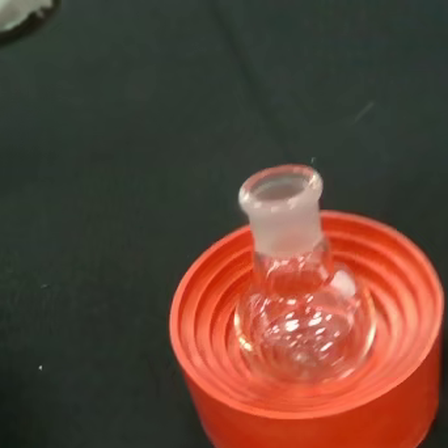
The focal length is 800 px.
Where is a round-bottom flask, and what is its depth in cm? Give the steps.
Location: (301, 304)
Edges: (251, 177), (323, 381)
Span in the image = √((323 - 251)² + (381 - 177)²) = 216 px
True span ≈ 7.6 cm
Distance = focal length · true span / span in the image = 800 · 7.6 / 216 = 28.1 cm
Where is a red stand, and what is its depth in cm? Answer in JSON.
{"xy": [309, 392], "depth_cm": 28.1}
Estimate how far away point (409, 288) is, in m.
0.282
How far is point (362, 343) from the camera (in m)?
0.281
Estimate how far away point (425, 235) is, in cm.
35.2
